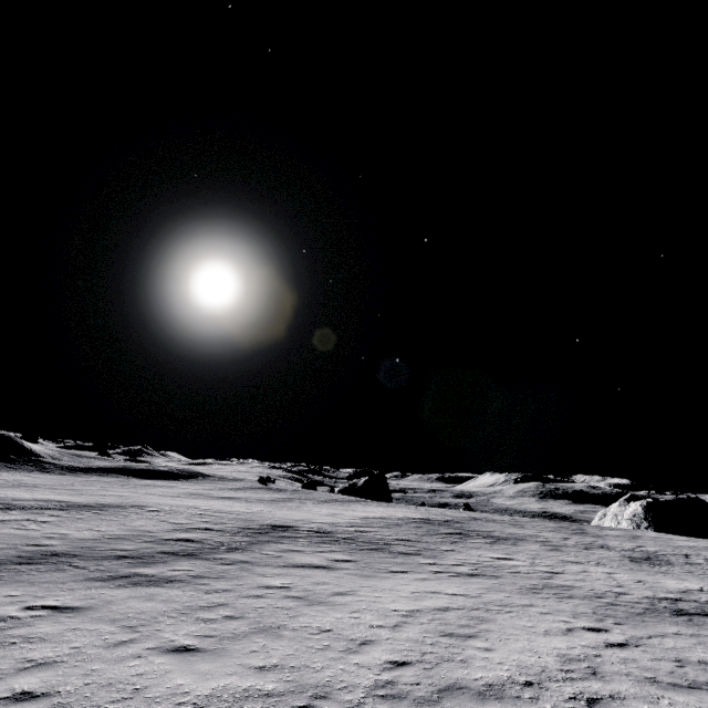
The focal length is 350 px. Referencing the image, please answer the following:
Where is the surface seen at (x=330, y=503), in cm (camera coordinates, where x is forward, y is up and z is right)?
(4625, -1958, -311)

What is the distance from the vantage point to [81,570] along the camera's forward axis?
37.7 ft

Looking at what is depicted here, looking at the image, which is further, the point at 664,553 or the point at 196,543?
the point at 664,553

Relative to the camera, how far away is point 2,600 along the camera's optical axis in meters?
8.63

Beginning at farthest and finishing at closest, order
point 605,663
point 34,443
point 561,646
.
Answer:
point 34,443 > point 561,646 > point 605,663

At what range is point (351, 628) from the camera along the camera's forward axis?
831cm

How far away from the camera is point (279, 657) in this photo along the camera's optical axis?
21.9 ft

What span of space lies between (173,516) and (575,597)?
23868mm

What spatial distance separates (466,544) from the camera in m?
23.5

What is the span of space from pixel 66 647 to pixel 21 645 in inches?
32.1

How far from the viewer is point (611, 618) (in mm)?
10555

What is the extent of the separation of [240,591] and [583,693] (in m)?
8.70

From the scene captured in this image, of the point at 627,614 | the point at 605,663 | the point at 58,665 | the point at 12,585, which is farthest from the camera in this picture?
the point at 627,614

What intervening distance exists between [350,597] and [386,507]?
1588 inches

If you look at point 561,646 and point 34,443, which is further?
point 34,443

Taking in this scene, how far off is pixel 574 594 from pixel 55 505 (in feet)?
103

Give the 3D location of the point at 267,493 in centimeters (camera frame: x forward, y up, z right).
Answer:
(5378, -2126, -1319)

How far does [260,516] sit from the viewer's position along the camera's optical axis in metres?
28.6

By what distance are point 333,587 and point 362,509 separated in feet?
108

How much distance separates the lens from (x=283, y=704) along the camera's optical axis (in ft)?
17.3

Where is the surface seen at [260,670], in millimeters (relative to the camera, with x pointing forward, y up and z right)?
(6164, -5519, -1628)

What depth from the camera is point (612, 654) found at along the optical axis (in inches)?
314

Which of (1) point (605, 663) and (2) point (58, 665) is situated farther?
(1) point (605, 663)
